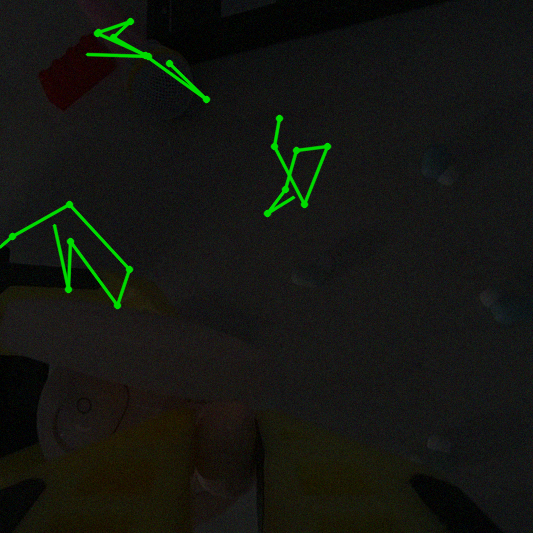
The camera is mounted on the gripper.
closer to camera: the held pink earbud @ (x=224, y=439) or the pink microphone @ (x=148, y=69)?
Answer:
held pink earbud
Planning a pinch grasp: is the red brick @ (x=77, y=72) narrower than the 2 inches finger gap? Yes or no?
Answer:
yes
